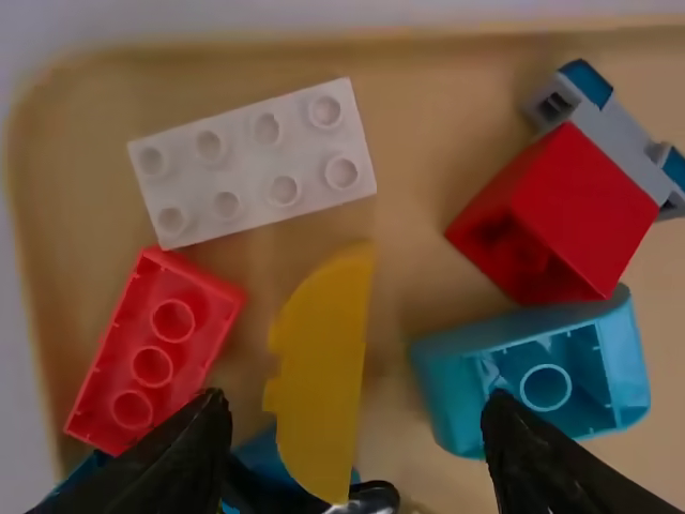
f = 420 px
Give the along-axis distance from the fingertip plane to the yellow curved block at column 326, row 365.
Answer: That'd be 0.4 inches.
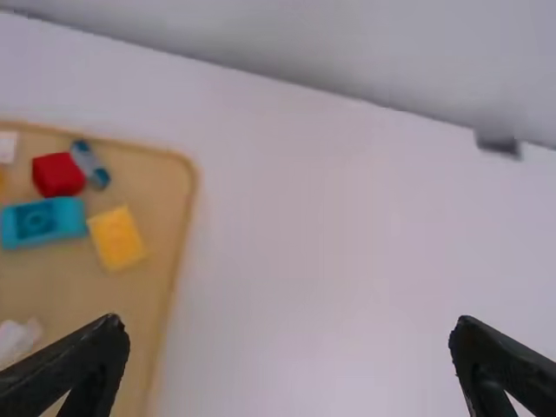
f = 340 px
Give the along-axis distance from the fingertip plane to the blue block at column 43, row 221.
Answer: That'd be 6.7 inches.
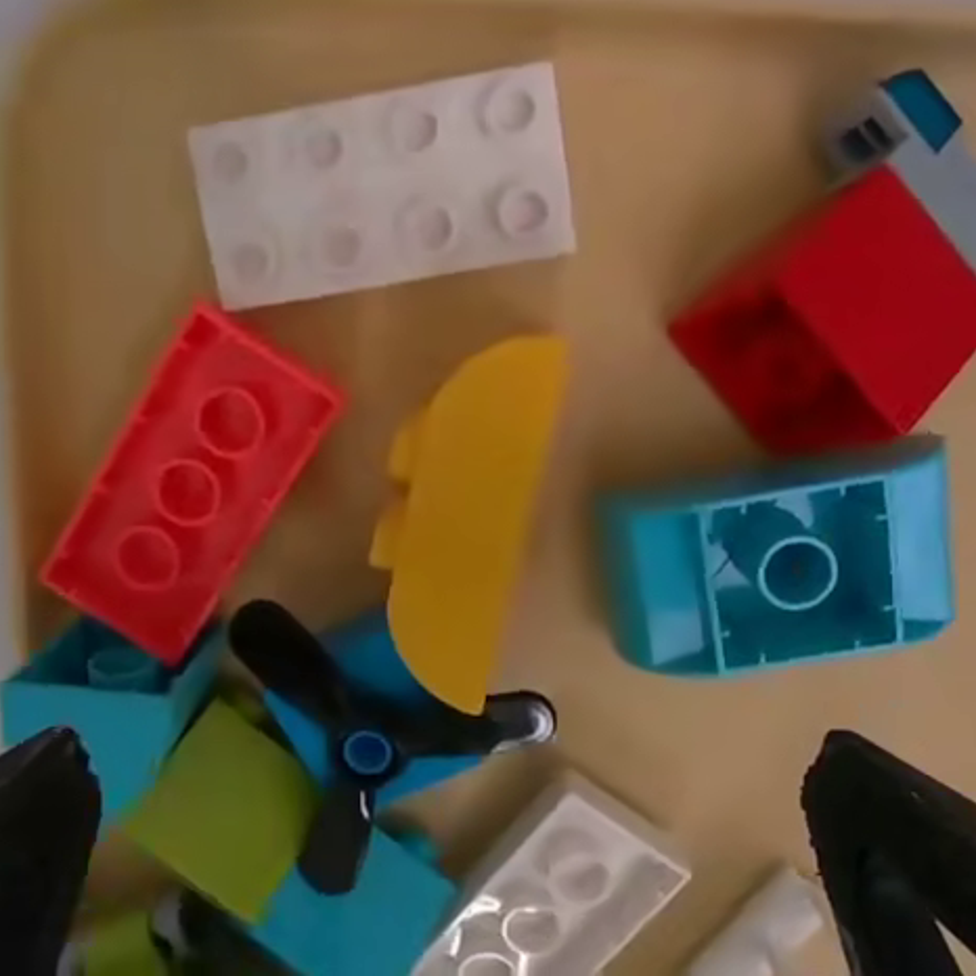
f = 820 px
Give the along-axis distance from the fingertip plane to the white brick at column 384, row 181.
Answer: That'd be 3.3 inches.
